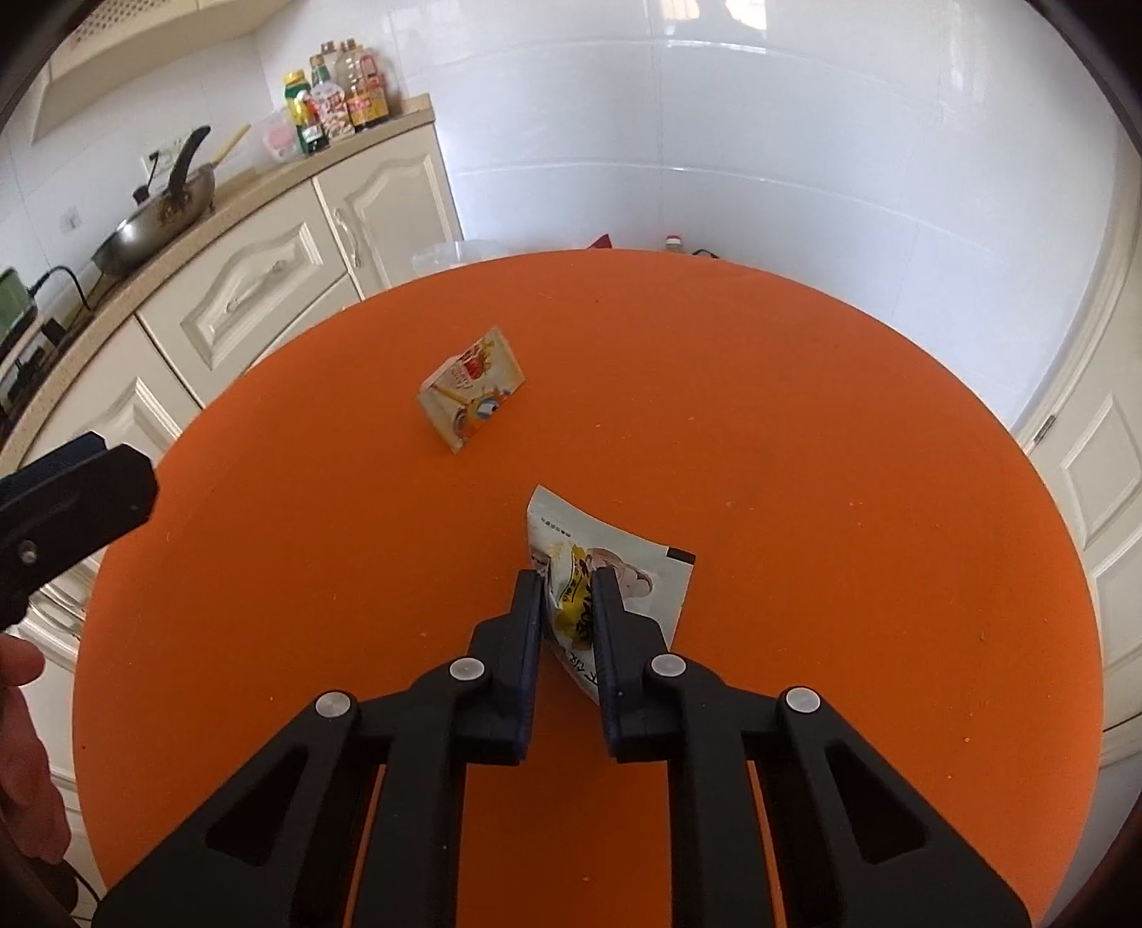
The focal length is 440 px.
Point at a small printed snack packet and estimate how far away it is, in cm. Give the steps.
Pixel: (470, 389)
Opposite edges: (446, 359), (494, 412)
Size in the image = √((494 − 446)² + (412 − 359)²) = 72 px
True size ≈ 3.1 cm
Depth = focal length × true size ÷ size in the image = 440 × 3.1 ÷ 72 = 18.9 cm
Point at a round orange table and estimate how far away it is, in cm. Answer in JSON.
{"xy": [856, 500], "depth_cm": 14.1}
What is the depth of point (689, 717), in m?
0.064
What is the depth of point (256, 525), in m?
0.170
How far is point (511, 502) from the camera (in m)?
0.160
